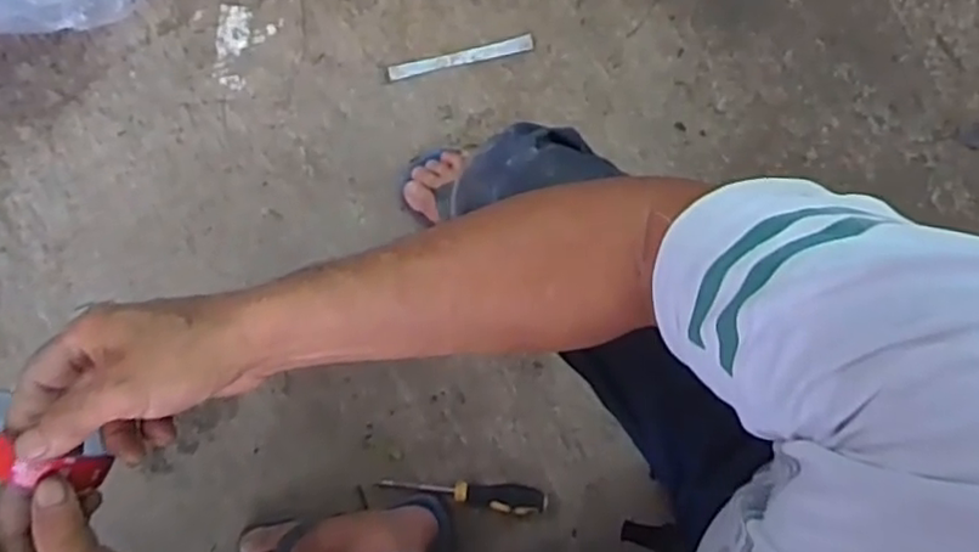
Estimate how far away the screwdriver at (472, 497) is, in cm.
93.0
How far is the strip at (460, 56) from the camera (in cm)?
95.2
